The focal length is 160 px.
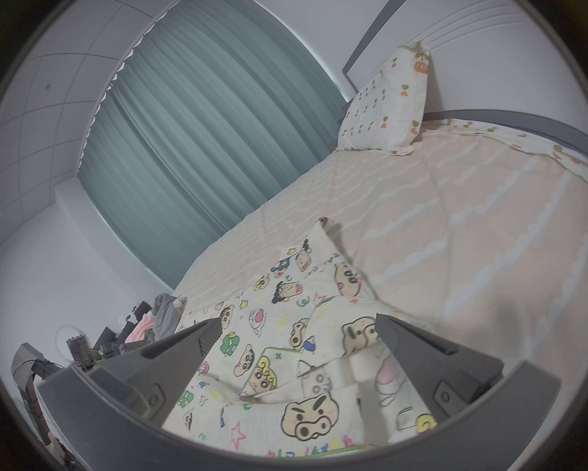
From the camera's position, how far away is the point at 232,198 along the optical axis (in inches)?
60.57

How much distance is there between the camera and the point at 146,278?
6.293 ft

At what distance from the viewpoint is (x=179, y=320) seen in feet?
1.741

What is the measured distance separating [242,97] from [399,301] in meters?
1.652

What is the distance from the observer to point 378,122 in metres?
0.461

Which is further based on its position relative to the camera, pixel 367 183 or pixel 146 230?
pixel 146 230

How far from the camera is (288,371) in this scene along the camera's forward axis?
0.149 metres

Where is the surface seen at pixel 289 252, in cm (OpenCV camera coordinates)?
(-0.9, 3.7, 36.6)

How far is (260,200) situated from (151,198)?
4.400 ft

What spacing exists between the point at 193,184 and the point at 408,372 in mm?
1858

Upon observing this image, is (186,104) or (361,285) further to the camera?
(186,104)

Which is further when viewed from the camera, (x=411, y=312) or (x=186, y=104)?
(x=186, y=104)

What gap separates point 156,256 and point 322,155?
2.498 m

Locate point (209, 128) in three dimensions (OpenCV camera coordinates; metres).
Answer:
(-0.761, -0.967, 1.209)

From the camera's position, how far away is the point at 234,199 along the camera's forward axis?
1.542m

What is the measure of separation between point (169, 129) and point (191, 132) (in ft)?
0.883

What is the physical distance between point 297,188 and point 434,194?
0.708 metres

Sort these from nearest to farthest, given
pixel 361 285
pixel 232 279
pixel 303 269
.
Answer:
pixel 361 285
pixel 303 269
pixel 232 279

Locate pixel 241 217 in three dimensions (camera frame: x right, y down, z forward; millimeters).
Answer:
(-540, -187, 1637)

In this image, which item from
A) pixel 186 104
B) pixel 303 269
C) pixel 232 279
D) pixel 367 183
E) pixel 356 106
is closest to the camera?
pixel 303 269

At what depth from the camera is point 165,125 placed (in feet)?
3.746

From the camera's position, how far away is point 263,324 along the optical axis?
233mm

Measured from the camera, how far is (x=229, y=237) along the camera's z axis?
1.093m
